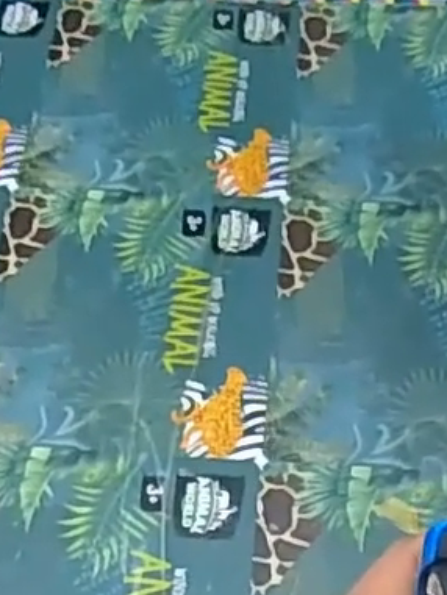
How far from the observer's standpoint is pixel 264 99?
51.1 cm

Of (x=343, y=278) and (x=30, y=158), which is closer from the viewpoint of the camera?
(x=343, y=278)

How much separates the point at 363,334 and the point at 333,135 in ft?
0.41

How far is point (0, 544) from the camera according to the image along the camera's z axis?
1.254 ft

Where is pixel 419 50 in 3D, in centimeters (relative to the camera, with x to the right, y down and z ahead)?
(11.1, -13.8, 52.4)

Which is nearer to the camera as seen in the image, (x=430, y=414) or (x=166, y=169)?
(x=430, y=414)

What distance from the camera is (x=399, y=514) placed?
0.37 m

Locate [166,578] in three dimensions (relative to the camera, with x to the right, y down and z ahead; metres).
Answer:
(-0.024, 0.115, 0.367)

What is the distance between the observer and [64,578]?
14.59 inches

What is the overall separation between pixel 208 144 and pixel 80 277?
102 mm

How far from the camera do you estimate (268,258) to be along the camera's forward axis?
0.45m

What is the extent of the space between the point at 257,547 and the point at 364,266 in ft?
0.50

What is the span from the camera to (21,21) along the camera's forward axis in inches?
21.91

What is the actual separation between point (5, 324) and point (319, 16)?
10.12 inches

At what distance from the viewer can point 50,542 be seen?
14.95 inches

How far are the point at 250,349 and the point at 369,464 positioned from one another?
0.258 feet

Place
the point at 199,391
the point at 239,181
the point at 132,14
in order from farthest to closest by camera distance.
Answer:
the point at 132,14
the point at 239,181
the point at 199,391

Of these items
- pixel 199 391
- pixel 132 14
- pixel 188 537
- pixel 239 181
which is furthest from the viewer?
pixel 132 14

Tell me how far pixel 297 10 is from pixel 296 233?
161 millimetres

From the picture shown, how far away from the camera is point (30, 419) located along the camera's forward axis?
0.41 m

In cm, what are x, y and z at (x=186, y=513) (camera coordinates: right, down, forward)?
(-1.6, 9.1, 38.2)

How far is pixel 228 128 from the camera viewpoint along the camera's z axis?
0.50 m

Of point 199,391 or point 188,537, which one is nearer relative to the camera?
point 188,537
